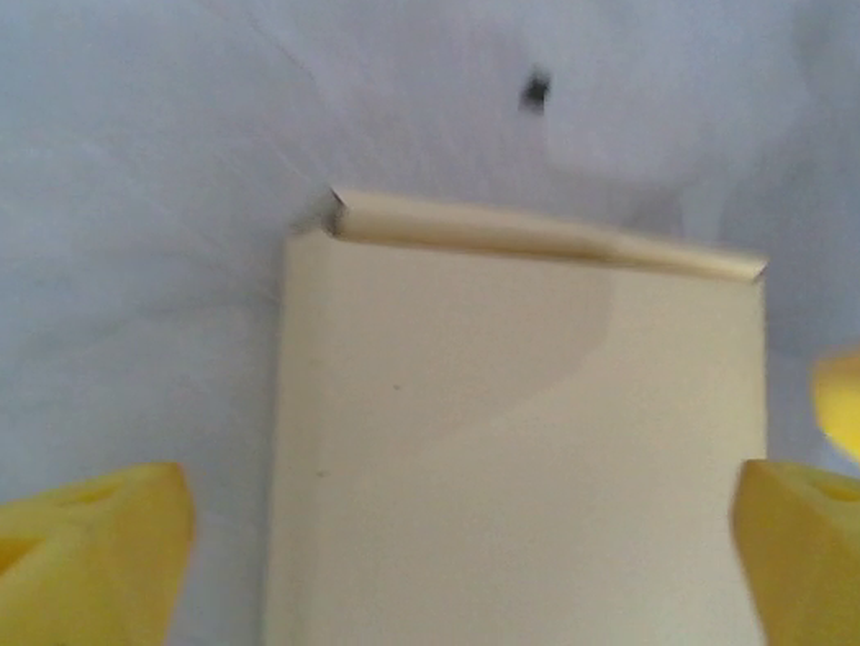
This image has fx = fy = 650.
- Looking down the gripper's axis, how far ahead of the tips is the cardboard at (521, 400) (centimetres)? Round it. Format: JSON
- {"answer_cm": 6}
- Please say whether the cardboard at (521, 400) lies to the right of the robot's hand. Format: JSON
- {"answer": true}
